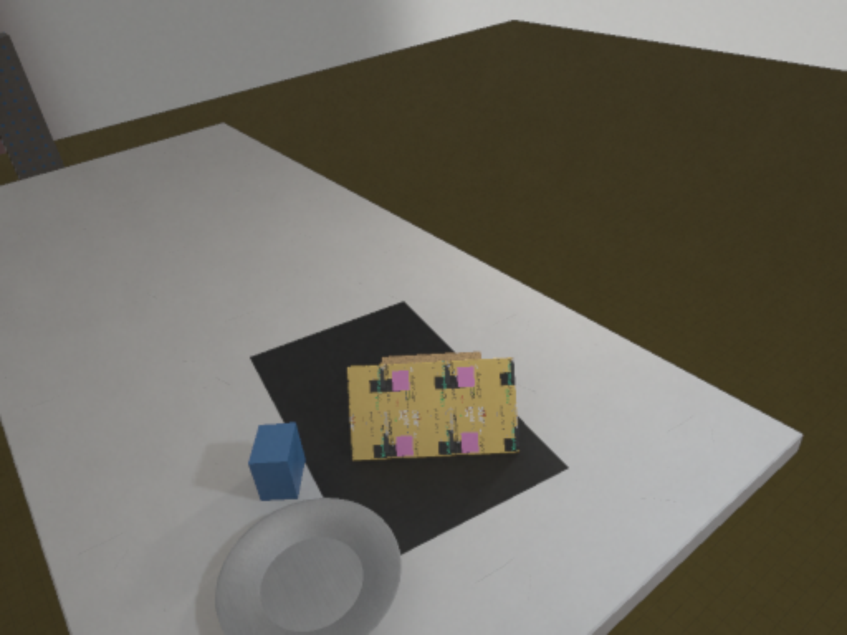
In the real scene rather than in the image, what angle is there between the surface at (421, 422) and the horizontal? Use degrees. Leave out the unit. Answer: 54
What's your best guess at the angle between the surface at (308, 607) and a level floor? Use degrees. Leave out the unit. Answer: 0
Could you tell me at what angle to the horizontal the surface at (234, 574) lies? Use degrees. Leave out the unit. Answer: 20
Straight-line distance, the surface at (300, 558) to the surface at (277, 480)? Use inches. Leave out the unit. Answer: 3.2
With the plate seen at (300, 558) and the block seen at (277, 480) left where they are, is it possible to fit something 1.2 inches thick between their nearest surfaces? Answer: no
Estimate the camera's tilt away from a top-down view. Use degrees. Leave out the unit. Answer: 55
